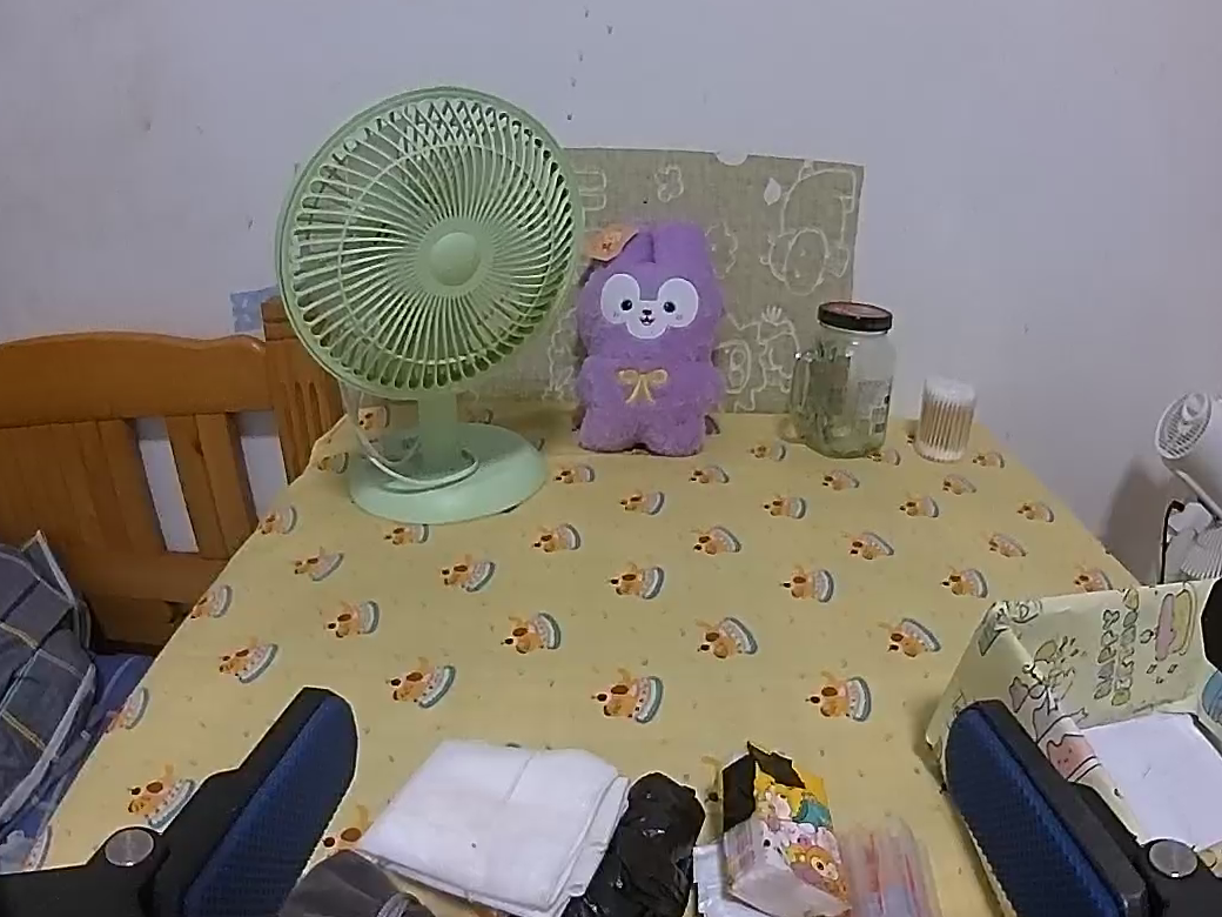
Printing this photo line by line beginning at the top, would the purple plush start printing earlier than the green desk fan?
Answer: no
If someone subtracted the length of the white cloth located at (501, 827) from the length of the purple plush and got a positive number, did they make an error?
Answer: no
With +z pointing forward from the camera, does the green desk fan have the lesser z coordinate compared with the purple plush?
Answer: yes
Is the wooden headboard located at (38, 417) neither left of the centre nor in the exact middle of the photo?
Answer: no
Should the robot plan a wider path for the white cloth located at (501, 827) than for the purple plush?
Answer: no
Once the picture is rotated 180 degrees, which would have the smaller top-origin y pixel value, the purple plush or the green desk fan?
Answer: the purple plush
